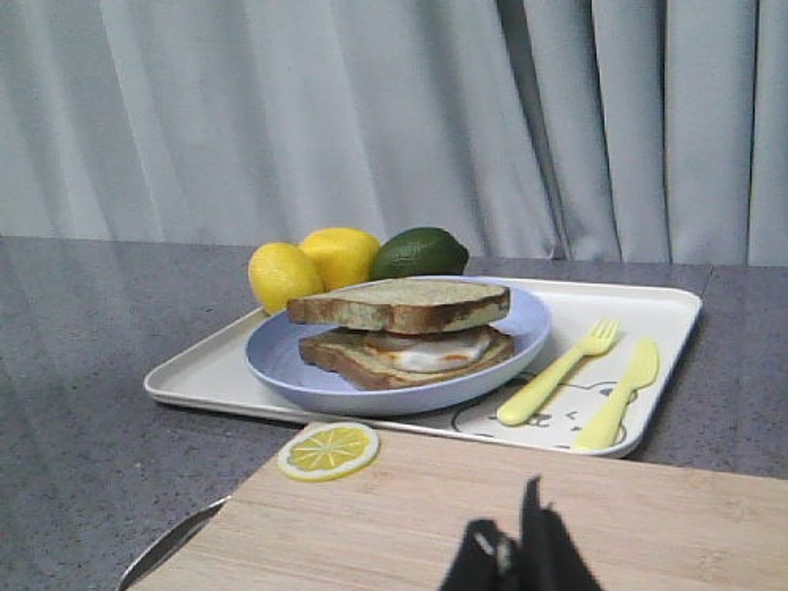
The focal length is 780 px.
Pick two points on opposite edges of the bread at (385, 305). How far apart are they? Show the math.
True size ≈ 16.2 cm
Edges: (288, 305), (508, 305)
Apparent size = 508 - 288 = 220 px
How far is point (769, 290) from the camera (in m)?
0.671
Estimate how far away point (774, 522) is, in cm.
36.9
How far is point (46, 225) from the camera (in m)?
1.039
